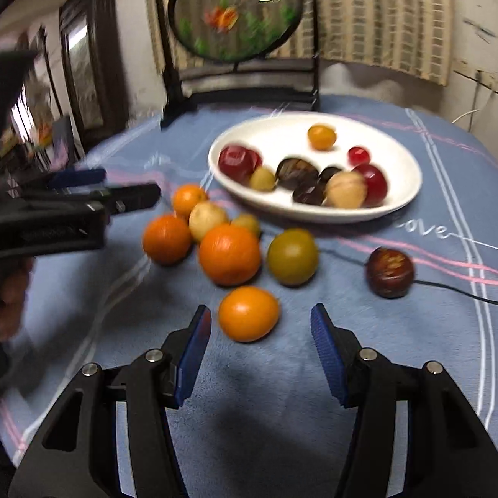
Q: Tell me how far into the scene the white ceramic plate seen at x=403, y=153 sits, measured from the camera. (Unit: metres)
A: It's 0.248 m away.
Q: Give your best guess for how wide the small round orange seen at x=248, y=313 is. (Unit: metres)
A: Roughly 0.036 m.
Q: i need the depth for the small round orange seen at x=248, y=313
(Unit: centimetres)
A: The small round orange seen at x=248, y=313 sits about 13.7 cm away.
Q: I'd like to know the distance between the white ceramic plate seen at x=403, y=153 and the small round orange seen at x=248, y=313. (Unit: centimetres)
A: Close to 27.5 cm.
